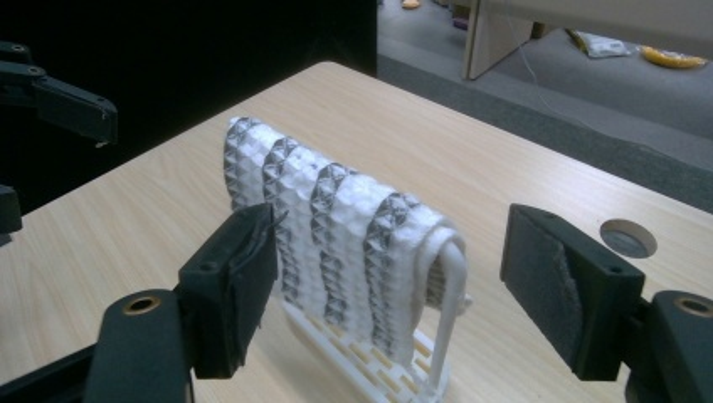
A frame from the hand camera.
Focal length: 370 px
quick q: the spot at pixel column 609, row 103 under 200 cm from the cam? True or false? True.
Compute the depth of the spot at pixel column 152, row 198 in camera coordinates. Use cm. 46.2 cm.
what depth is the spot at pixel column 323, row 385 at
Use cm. 29.3 cm.
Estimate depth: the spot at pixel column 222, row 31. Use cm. 113.6 cm.
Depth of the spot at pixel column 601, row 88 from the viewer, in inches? 63.9 in.
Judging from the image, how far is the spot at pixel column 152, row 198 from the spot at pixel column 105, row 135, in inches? 11.2 in.
